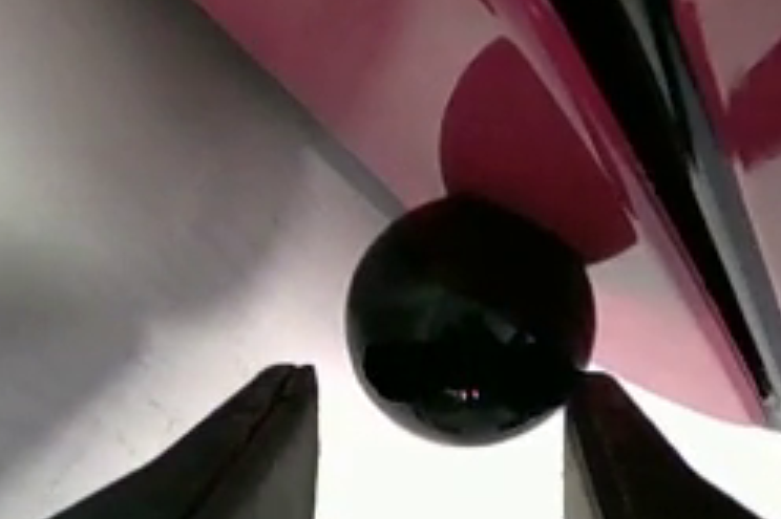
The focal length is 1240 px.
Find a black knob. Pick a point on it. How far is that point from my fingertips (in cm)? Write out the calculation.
Where the fingertips would meet: pixel (435, 396), depth ≈ 14.9 cm
Black knob: pixel (473, 306), depth ≈ 13.4 cm
Ahead = object depth - fingertip depth = 13.4 - 14.9 = -1.5 cm
Right of the fingertips ≈ 0.5 cm
Down from the fingertips ≈ -1.1 cm
Total distance = √(ahead² + right² + down²) = √((-1.5)² + 0.5² + (-1.1)²) = 1.9 cm
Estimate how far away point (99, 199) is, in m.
0.141
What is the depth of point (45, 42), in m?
0.126
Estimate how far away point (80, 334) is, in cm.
14.6
